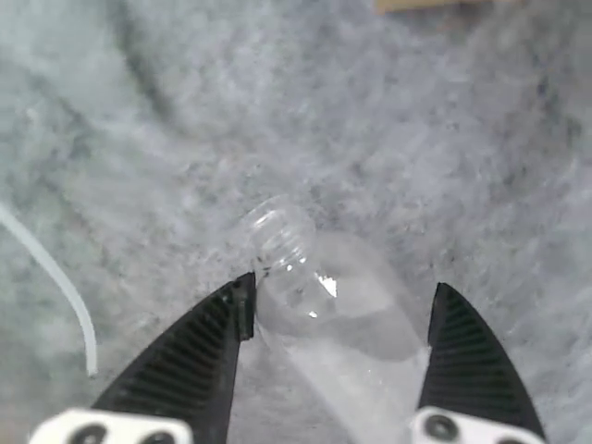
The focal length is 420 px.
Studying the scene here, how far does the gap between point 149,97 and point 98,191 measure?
0.03m

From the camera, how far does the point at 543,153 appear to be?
133mm

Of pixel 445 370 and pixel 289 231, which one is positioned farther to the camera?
pixel 289 231

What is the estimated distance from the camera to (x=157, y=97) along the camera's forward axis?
0.384ft

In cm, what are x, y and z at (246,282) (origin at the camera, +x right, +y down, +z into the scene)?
(-1.7, 1.7, 12.1)

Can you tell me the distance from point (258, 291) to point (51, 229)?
0.216 feet

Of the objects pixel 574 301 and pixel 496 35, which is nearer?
pixel 496 35

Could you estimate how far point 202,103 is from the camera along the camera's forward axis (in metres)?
0.12

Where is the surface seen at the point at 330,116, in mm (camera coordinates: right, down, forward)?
(8, -31, 123)

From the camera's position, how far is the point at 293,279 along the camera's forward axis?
0.13 m

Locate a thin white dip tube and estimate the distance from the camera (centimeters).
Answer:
(64,283), 13.4 centimeters

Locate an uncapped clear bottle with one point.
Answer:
(319, 306)

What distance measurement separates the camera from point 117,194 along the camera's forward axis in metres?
0.13

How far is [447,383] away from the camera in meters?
0.09

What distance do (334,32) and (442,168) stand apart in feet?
0.17

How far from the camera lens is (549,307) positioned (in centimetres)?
15.3

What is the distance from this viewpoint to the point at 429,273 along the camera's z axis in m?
0.14

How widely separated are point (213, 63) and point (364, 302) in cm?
8.5

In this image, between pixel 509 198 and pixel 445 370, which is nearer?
pixel 445 370
